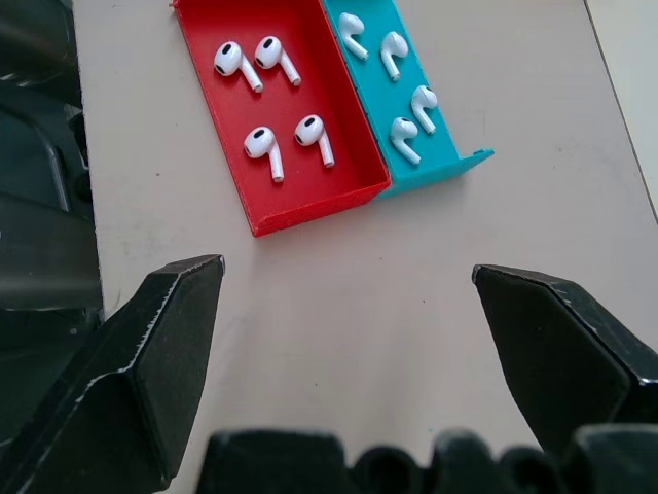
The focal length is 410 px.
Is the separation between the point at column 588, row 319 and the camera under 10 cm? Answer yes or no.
Yes
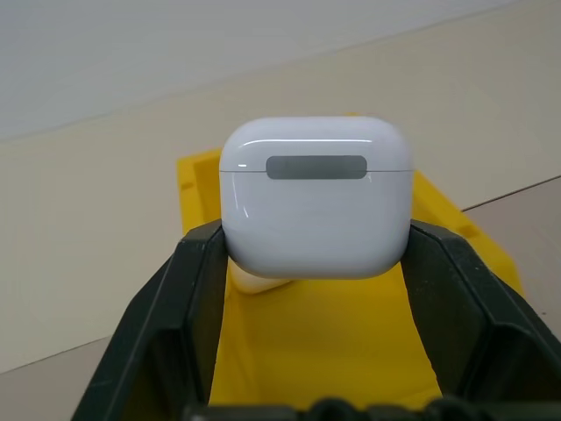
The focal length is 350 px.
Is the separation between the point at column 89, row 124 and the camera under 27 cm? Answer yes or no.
No
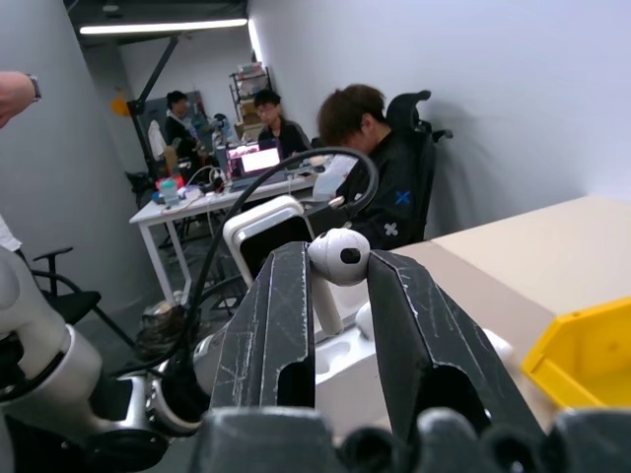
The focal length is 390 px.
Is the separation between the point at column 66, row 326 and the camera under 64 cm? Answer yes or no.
Yes
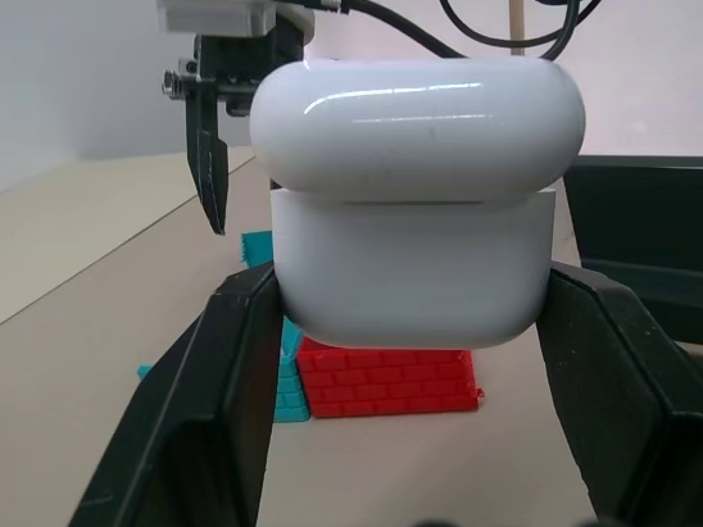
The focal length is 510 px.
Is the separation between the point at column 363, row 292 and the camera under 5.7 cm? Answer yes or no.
No
